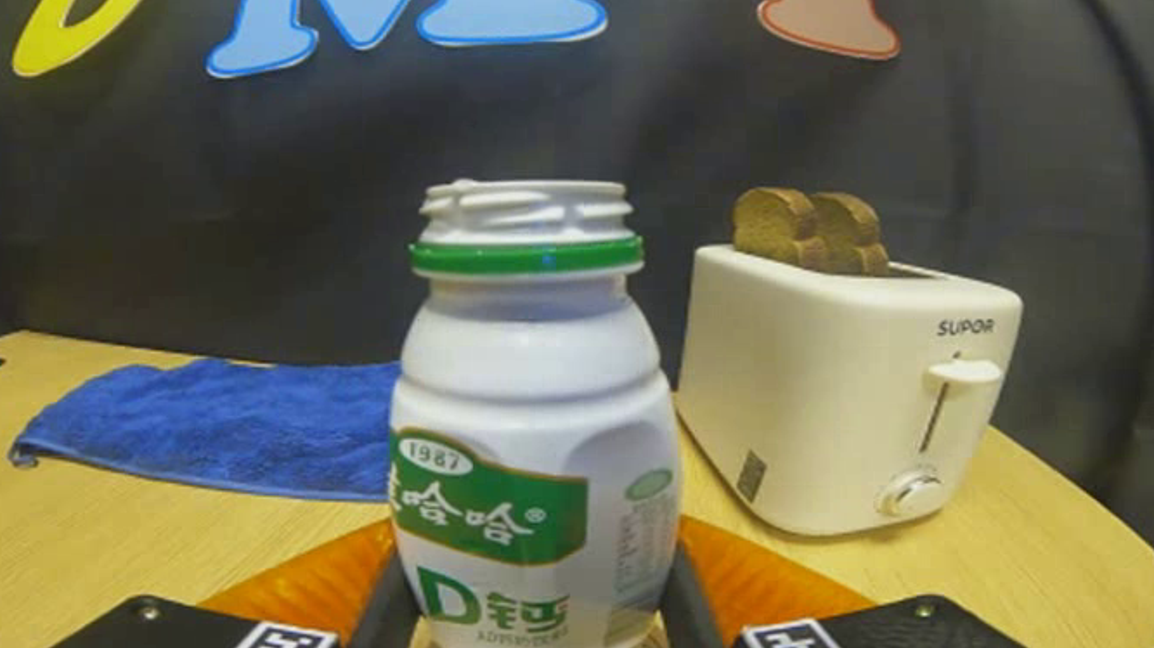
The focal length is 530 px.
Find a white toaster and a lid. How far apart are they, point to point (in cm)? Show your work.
White toaster: at (842, 368), depth ≈ 18.2 cm
Lid: at (512, 224), depth ≈ 8.3 cm
Gap across the image ≈ 14.3 cm
Depth gap = 18.2 - 8.3 = 9.9 cm
Total distance = sqrt(gap across the image^2 + depth gap^2) = sqrt(14.3^2 + 9.9^2) = 17.4 cm
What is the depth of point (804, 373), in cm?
20.4
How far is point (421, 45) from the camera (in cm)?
32.8
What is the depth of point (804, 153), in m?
0.328
